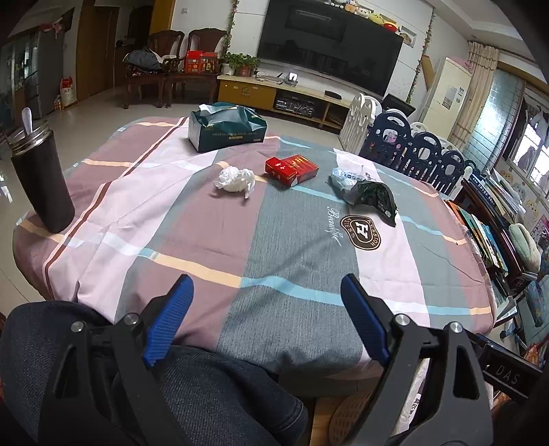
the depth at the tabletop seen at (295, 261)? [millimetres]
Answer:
That's 253mm.
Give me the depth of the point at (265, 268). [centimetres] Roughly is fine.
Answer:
Its depth is about 24cm.
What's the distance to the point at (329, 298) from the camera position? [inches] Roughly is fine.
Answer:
Roughly 9in from the viewpoint.
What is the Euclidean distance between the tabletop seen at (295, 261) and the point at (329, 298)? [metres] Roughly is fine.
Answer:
Close to 0.06m.
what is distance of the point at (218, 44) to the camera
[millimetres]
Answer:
1900mm, roughly.
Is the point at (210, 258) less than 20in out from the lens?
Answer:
Yes.
